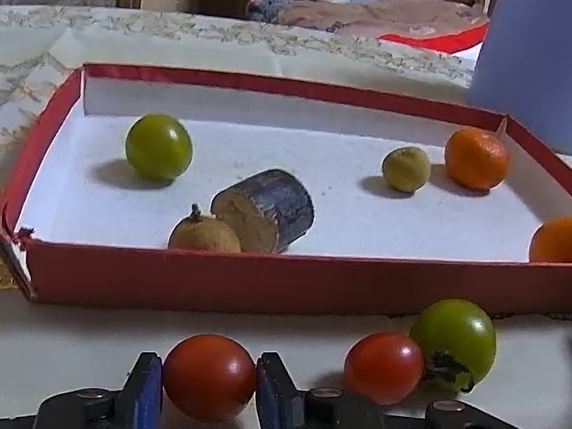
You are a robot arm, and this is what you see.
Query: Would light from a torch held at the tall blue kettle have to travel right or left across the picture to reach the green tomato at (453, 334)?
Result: Left
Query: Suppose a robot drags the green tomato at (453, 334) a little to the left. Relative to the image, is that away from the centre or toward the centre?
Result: Toward the centre
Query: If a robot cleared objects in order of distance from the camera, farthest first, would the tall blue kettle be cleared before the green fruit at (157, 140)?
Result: Yes
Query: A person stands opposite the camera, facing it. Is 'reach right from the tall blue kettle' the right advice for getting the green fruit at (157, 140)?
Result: Yes
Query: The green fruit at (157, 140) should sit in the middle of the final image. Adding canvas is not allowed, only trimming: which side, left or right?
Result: Right
